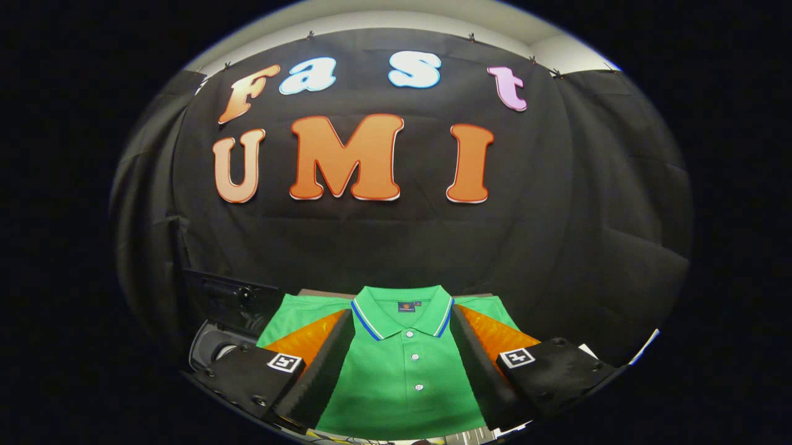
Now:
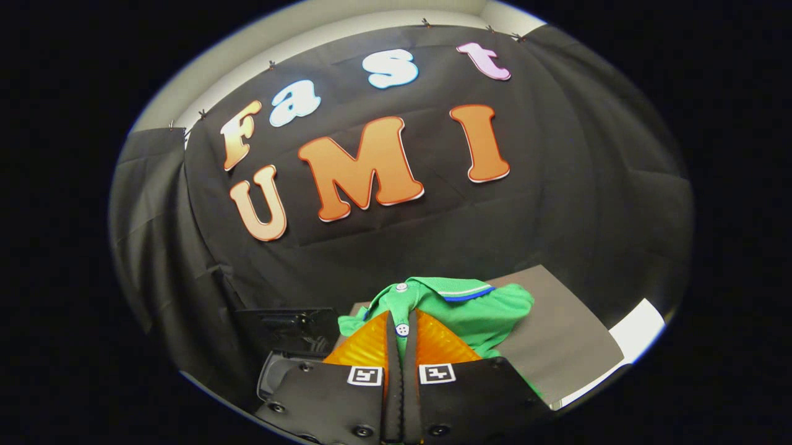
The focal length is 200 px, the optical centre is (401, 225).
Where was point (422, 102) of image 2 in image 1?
[429, 110]
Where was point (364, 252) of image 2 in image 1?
[321, 239]
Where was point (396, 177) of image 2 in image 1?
[377, 174]
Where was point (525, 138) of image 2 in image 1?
[511, 171]
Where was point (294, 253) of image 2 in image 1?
[254, 222]
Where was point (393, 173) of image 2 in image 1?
[375, 169]
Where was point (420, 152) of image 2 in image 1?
[408, 157]
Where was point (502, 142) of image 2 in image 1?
[490, 169]
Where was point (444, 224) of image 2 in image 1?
[407, 230]
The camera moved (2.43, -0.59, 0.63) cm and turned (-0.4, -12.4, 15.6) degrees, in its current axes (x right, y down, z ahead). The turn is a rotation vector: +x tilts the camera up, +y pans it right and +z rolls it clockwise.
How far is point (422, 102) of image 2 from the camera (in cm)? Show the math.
In image 1: (429, 110)
Lens distortion: too large to triangulate
Depth ≈ 53.1 cm
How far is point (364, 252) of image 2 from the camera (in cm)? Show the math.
In image 1: (321, 239)
Lens distortion: small
Corrected for the turn = (321, 239) rotated by (0.4, 12.4, -15.6) degrees = (373, 251)
Disparity in x = 373 − 364 = 9 px, too small to triangulate
Depth ≈ 70.1 cm
